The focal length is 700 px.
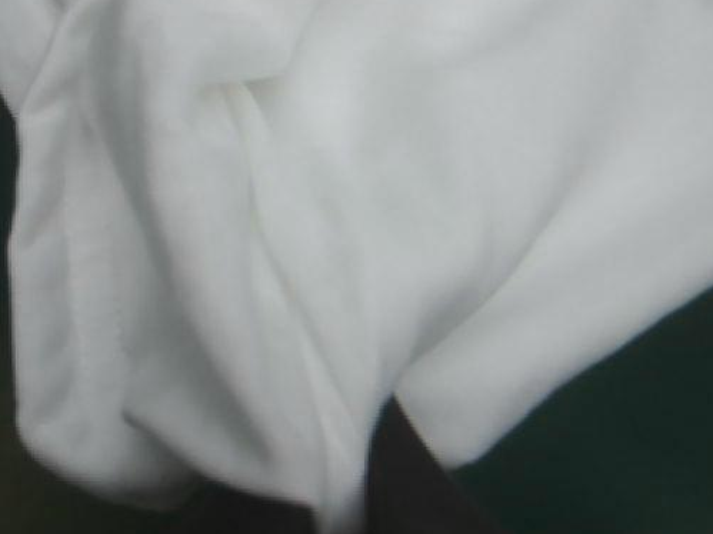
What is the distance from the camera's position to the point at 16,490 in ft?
0.692

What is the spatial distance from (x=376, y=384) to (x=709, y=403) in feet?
0.635

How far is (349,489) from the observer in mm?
89

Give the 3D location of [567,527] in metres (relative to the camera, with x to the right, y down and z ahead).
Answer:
(0.073, 0.090, 0.251)

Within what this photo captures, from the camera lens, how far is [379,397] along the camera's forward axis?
106 mm

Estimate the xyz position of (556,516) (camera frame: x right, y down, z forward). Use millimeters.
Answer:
(68, 86, 250)

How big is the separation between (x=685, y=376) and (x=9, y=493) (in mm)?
222

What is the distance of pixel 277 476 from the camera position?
8.5cm

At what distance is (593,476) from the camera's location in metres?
0.251

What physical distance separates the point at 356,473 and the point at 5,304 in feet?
0.495

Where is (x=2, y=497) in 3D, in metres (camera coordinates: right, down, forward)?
(-0.105, 0.068, 0.210)

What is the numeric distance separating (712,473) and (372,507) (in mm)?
223

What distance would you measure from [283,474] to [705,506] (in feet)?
0.750

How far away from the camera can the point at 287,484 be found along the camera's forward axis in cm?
8.4

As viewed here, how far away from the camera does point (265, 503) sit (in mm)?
80

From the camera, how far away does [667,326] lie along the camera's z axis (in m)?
0.248

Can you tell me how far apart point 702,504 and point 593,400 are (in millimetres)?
60

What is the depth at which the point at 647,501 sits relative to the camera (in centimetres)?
25.6
